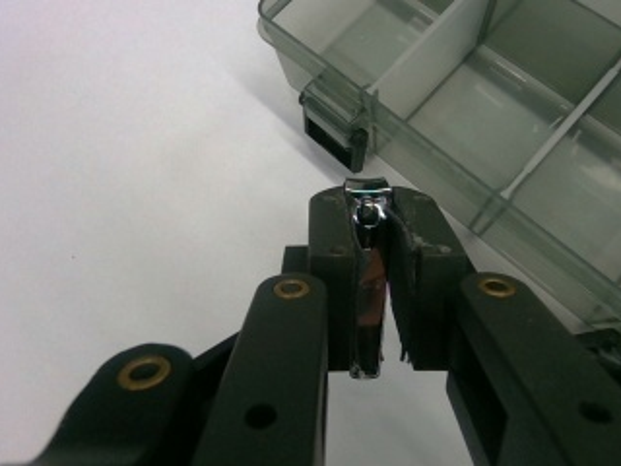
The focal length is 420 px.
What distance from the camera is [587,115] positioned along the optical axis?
148mm

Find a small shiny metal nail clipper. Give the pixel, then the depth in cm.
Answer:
[367,292], 9.7 cm

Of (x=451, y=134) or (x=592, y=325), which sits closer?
(x=592, y=325)

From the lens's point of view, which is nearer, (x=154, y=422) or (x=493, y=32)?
(x=154, y=422)

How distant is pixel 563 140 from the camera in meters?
0.150

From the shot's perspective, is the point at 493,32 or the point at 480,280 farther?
the point at 493,32

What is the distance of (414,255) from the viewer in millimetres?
78

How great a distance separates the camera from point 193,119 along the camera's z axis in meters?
0.178

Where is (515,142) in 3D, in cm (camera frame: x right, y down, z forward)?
(7.7, -3.4, 15.3)

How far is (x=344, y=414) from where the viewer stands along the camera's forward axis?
14.1 centimetres

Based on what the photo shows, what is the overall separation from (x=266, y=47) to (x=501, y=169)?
0.108 metres

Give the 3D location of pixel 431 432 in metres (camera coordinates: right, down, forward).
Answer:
(0.040, 0.065, 0.135)

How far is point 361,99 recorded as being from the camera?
12.5 centimetres

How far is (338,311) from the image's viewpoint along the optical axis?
0.079 metres

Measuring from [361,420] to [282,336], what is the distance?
93 mm

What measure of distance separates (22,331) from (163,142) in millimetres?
91

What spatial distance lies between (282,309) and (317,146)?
107mm

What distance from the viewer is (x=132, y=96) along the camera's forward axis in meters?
0.185
